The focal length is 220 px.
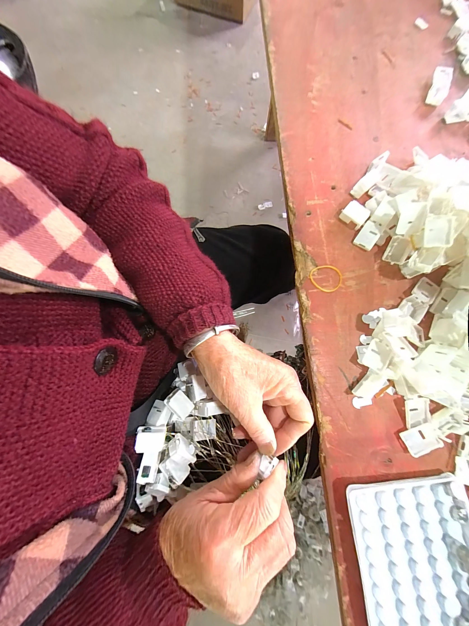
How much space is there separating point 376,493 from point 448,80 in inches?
19.07

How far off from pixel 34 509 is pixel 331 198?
1.132ft

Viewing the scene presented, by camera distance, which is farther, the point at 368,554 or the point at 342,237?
the point at 342,237

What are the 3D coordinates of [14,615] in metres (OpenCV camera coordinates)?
(-0.092, 0.127, 0.091)

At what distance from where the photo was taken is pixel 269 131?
2.951 feet

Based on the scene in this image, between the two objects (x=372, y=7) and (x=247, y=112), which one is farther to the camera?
(x=247, y=112)

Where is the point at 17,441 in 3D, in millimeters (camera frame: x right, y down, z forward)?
(-114, 67, 114)

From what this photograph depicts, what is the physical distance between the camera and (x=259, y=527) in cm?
15.0

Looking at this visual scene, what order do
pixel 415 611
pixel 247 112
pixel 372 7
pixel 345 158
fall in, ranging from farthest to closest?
pixel 247 112 → pixel 372 7 → pixel 345 158 → pixel 415 611

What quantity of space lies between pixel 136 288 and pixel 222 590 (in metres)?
0.225

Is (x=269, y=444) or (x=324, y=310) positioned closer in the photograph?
(x=269, y=444)

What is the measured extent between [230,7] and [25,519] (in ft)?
6.262

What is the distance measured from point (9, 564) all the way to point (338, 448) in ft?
0.701

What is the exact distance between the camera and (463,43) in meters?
0.298

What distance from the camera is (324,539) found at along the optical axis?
53.0cm

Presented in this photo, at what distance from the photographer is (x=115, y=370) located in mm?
179

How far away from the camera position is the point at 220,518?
0.156m

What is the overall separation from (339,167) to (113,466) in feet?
1.225

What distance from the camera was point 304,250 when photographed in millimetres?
231

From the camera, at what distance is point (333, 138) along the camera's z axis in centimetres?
26.6

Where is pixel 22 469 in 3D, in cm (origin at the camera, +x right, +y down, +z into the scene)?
(-11.1, 8.2, 11.4)

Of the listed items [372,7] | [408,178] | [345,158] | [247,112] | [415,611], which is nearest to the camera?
[415,611]

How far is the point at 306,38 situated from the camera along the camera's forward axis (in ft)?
1.023
